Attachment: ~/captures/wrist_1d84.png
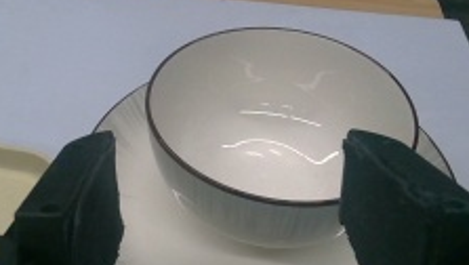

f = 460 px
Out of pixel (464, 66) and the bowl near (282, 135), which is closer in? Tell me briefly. Of pixel (464, 66) and the bowl near (282, 135), nearest the camera position is the bowl near (282, 135).
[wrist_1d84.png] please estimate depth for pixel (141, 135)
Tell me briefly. The camera sees pixel (141, 135) at a depth of 257 mm.
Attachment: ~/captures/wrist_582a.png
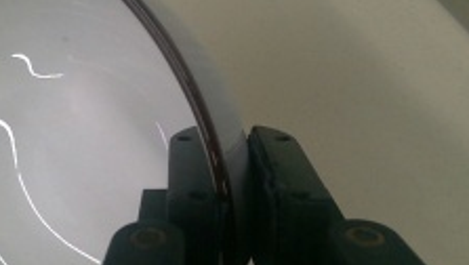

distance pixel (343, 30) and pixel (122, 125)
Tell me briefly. distance from pixel (343, 30) to pixel (122, 125) is roughly 105 mm
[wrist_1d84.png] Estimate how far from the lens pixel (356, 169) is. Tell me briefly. In camera coordinates, pixel (356, 169) has a depth of 94 mm.
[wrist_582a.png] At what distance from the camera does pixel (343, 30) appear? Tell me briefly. Along the camera's viewing axis, pixel (343, 30) is 185 mm out.
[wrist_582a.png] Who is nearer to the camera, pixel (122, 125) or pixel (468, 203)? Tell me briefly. Out of pixel (122, 125) and pixel (468, 203), closest to the camera is pixel (122, 125).
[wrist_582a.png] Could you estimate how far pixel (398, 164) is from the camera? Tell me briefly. Pixel (398, 164) sits 183 mm from the camera.
